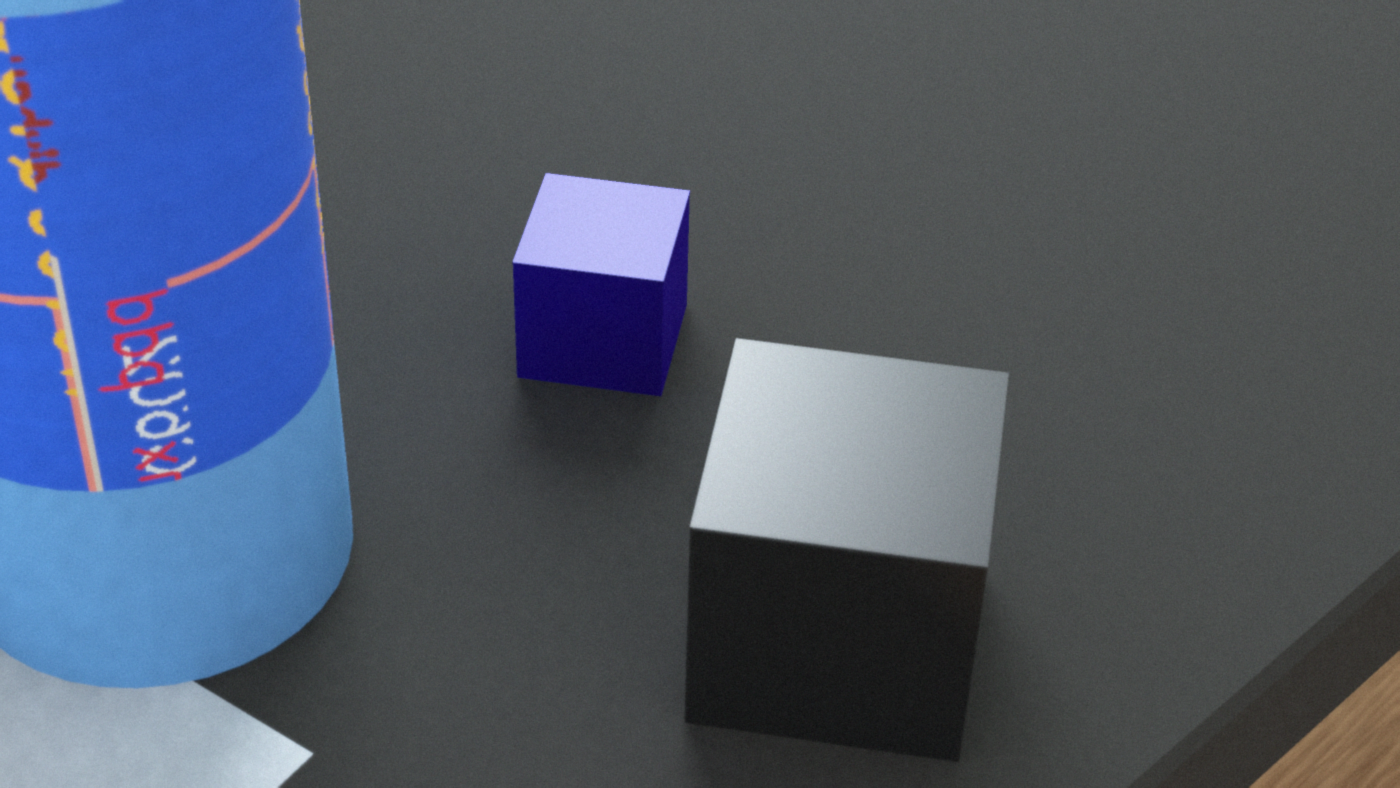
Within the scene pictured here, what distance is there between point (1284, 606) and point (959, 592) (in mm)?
73

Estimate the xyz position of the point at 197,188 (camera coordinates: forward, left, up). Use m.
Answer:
(0.296, 0.063, 0.026)

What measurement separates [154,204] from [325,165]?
0.153 m

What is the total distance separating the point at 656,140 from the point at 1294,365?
12.7 cm

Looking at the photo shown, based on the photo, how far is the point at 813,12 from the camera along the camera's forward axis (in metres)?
0.489

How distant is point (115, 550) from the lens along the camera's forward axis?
32.8cm

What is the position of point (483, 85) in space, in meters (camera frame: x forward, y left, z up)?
(0.467, 0.043, 0.061)

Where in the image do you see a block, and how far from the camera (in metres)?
[601, 284], 0.385 metres

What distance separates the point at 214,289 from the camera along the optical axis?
12.09 inches

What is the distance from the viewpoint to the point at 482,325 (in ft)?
1.350

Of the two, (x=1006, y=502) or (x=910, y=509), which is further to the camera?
(x=1006, y=502)

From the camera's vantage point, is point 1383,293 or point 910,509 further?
point 1383,293

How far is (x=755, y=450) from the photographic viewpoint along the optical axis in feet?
1.084

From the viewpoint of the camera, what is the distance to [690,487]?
38.2 centimetres

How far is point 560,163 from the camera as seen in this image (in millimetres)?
448

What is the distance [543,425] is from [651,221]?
38 millimetres

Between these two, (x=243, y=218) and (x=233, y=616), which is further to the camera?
(x=233, y=616)

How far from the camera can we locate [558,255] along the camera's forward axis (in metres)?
0.387
